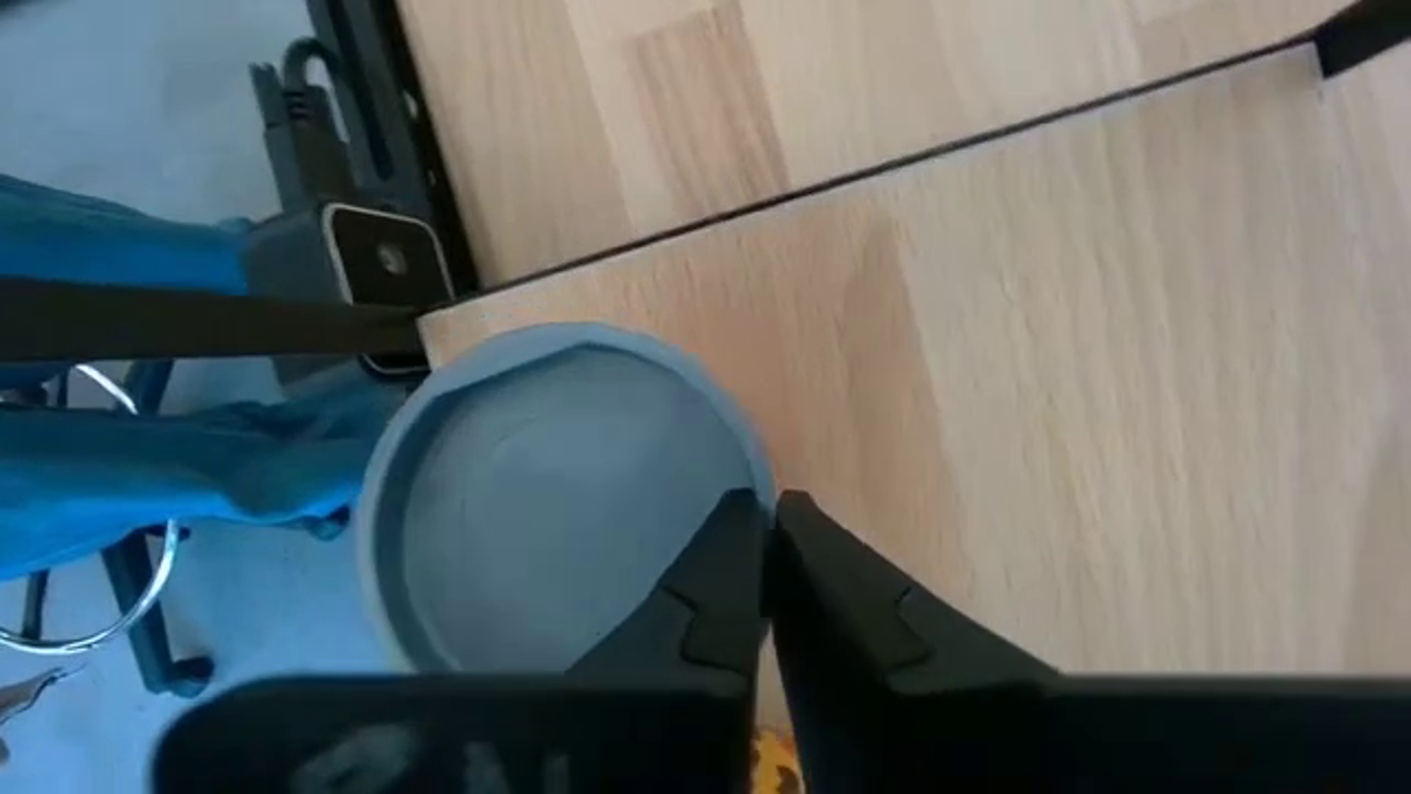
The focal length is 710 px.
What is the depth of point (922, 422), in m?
0.155
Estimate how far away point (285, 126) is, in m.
0.180
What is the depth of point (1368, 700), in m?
0.033
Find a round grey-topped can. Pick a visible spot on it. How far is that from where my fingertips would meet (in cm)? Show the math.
Where the fingertips would meet: at (776, 514), depth ≈ 10.9 cm
Round grey-topped can: at (565, 451), depth ≈ 11.3 cm
Forward = object depth - fingertip depth = 11.3 - 10.9 = 0.4 cm
Right of the fingertips ≈ -3.3 cm
Down from the fingertips ≈ -0.9 cm
Total distance = sqrt(forward^2 + right^2 + down^2) = sqrt(0.4^2 + (-3.3)^2 + (-0.9)^2) = 3.4 cm
